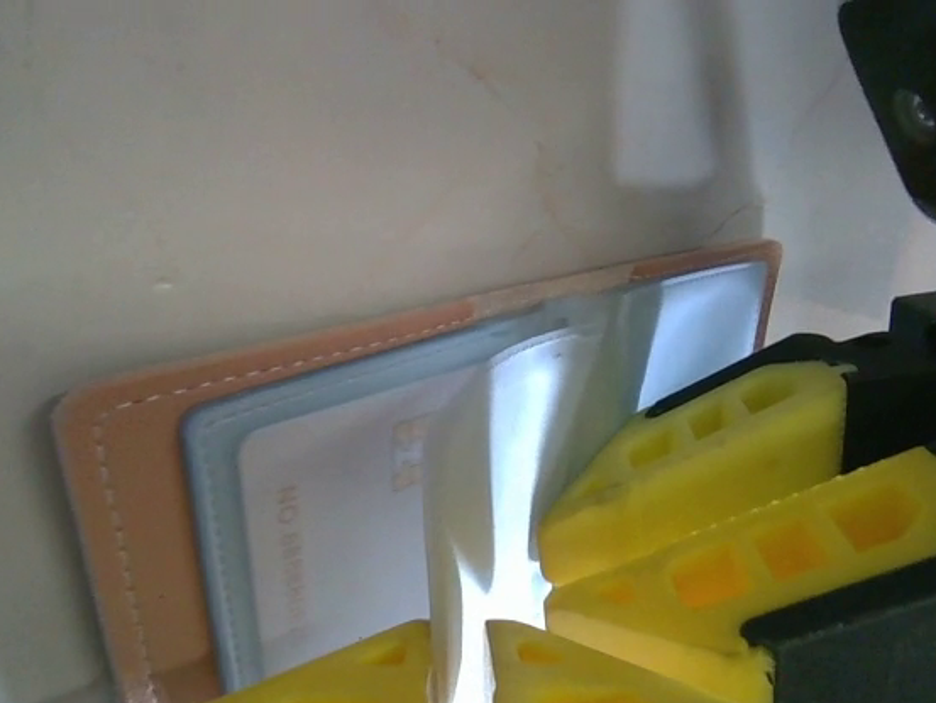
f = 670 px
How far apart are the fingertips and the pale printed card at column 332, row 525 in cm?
2.6 centimeters
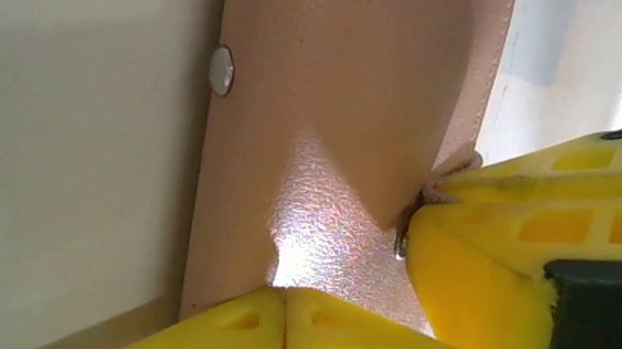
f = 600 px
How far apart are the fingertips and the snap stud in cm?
4.2 centimeters
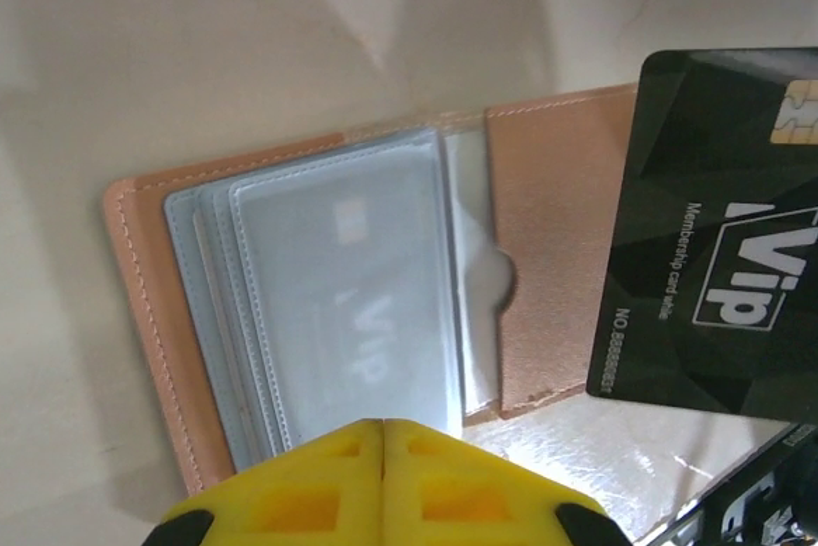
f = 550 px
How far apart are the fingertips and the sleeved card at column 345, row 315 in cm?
4.9 centimeters
